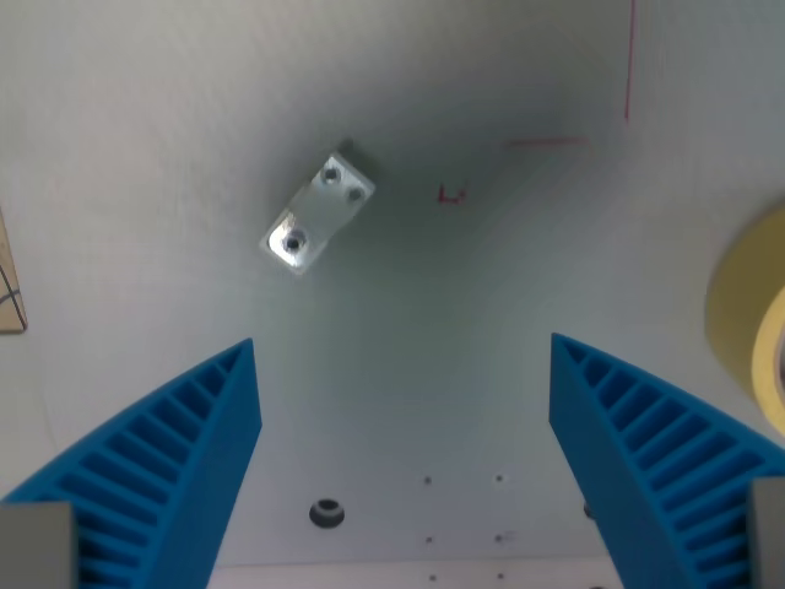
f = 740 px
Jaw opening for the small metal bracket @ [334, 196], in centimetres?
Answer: 2.2 centimetres
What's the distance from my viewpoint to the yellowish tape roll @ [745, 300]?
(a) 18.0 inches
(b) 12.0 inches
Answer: (b)
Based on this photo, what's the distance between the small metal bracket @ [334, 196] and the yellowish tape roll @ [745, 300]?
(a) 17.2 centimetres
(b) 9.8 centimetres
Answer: (a)
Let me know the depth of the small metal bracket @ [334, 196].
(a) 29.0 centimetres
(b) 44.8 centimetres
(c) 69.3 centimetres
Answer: (a)
